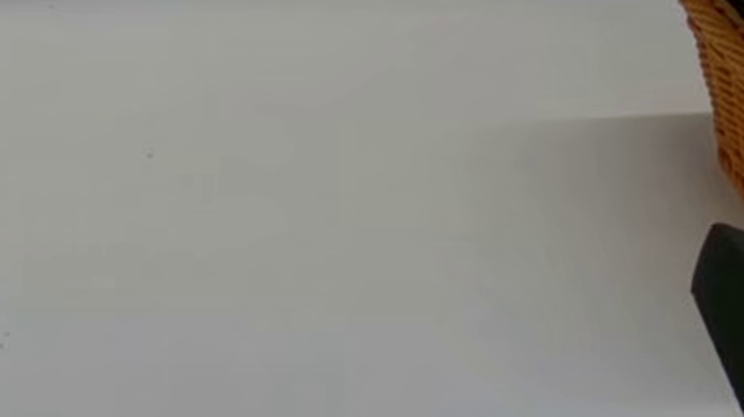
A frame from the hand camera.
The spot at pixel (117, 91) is 0.0 cm above the table.
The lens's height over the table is 29.4 cm.
